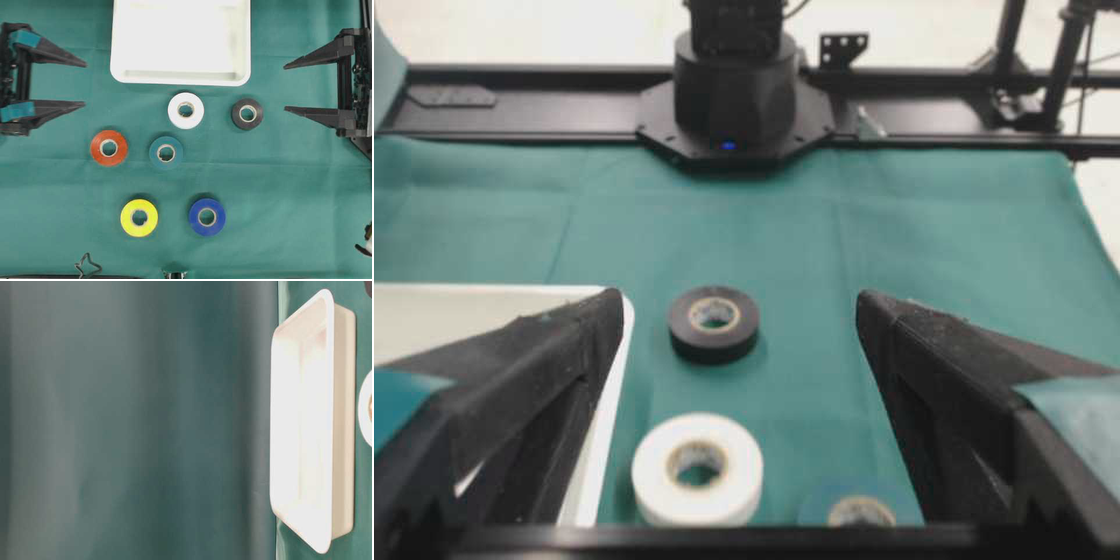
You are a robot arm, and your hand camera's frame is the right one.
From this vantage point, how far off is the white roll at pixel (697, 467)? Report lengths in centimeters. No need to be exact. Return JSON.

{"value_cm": 46}

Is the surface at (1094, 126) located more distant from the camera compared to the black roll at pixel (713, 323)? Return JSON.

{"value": true}

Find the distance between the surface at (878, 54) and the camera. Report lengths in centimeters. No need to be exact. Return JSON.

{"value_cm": 255}

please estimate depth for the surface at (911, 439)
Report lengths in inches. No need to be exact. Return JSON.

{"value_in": 5}

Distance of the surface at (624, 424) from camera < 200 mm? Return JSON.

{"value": false}

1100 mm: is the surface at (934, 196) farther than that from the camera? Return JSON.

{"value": false}

